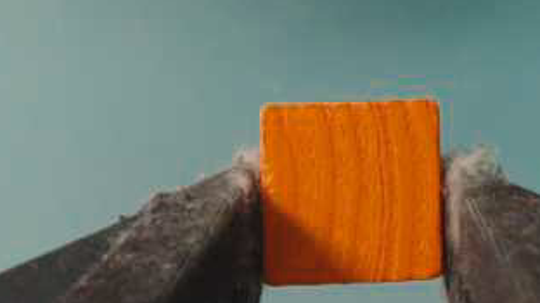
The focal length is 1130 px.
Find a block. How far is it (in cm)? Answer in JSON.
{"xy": [350, 191], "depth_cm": 14.9}
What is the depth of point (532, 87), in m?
0.31
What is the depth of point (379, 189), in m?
0.15
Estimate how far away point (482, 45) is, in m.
0.32
